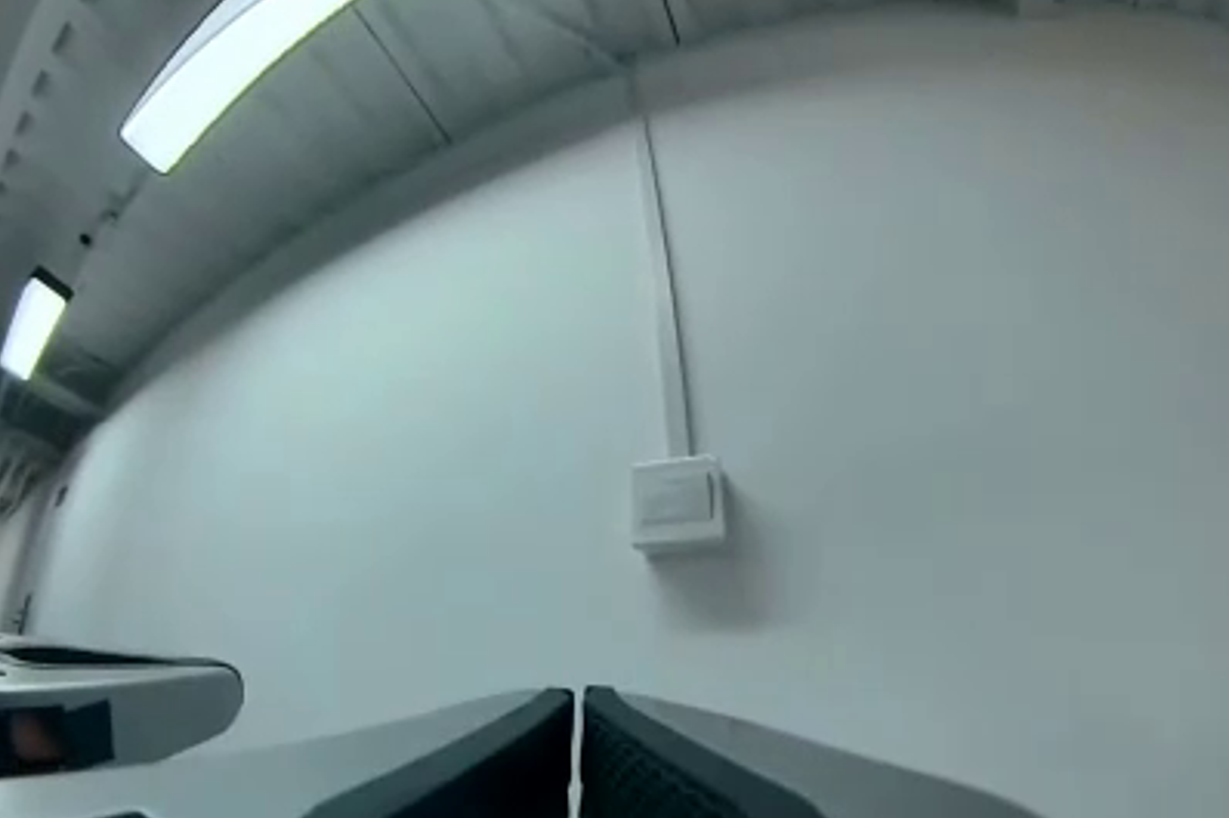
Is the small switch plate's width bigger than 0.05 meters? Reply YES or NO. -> YES
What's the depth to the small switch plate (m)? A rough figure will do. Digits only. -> 0.43
